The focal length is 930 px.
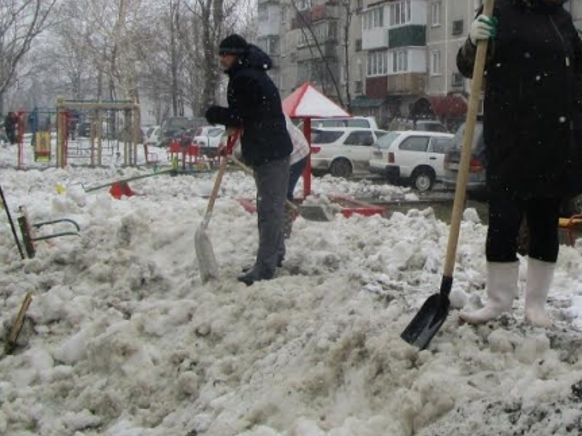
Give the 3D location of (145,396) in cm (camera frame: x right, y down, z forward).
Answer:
(-72, 89, 490)

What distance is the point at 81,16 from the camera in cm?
4445

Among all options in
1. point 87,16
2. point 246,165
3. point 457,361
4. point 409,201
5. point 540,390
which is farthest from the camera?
point 87,16

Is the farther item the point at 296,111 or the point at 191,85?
the point at 191,85

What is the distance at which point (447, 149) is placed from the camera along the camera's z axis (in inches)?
750

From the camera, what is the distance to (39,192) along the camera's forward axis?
1722 cm

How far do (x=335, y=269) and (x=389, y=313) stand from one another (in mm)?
2028

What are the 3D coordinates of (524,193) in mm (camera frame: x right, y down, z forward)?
(1015, -103, 3967)

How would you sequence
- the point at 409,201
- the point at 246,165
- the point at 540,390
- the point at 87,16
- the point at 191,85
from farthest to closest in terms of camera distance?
the point at 191,85 > the point at 87,16 > the point at 409,201 > the point at 246,165 > the point at 540,390

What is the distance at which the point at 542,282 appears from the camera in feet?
13.4

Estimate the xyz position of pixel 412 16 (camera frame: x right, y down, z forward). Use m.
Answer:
(6.16, -10.24, 46.60)

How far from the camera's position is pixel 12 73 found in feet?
135

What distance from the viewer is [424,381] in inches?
129

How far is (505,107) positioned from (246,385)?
175 centimetres

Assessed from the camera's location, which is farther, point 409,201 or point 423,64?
point 423,64

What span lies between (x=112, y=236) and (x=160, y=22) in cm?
4264

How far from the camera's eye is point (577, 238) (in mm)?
8615

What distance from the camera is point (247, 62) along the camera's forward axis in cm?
669

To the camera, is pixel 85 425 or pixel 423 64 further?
pixel 423 64

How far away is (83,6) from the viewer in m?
43.0

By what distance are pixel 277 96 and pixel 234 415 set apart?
9.67ft

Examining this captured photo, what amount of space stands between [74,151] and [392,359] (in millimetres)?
34477

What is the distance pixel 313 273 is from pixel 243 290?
702 millimetres
